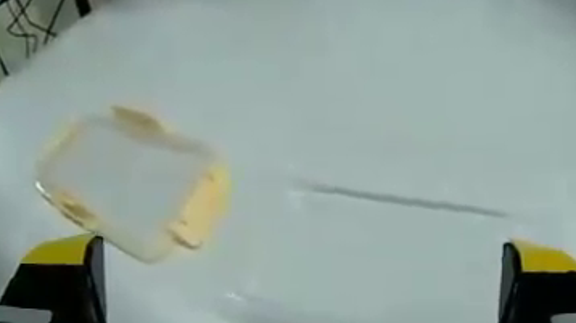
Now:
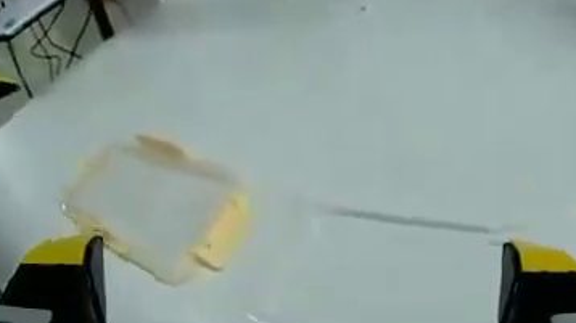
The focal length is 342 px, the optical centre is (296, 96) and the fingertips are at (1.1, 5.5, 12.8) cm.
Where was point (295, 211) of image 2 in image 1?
[275, 187]
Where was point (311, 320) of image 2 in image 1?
[295, 300]
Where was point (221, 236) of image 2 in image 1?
[197, 212]
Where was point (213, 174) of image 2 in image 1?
[189, 148]
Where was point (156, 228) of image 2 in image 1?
[131, 203]
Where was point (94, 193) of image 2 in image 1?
[67, 167]
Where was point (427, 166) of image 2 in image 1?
[409, 144]
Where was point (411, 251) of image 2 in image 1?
[396, 230]
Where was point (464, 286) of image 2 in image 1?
[452, 267]
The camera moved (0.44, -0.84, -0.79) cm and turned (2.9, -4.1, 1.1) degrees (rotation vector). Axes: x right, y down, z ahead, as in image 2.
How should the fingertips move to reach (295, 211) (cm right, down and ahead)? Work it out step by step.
Match in image 1: (275, 187)
Lens distortion: small
Corrected for the turn = (275, 187) rotated by (-2.9, 4.1, -1.1) degrees = (301, 206)
Disparity in x = 301 - 295 = 6 px, too small to triangulate
Depth by eye ≈ 24.0 cm
Right of the camera ≈ -0.1 cm
Down from the camera ≈ 8.4 cm
Offset = (right, down, depth) - fingertips = (-0.1, 8.4, 24.0) - (1.1, 5.5, 12.8) = (-1.2, 2.9, 11.2) cm
Would the fingertips close on that exact spot? no
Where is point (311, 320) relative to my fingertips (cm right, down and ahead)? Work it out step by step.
Match in image 1: (295, 300)
Lens distortion: too large to triangulate
Depth by eye ≈ 17.0 cm
Right of the camera ≈ 0.8 cm
Down from the camera ≈ 13.3 cm
Offset = (right, down, depth) - fingertips = (0.8, 13.3, 17.0) - (1.1, 5.5, 12.8) = (-0.3, 7.8, 4.2) cm
Would the fingertips close on that exact spot? no
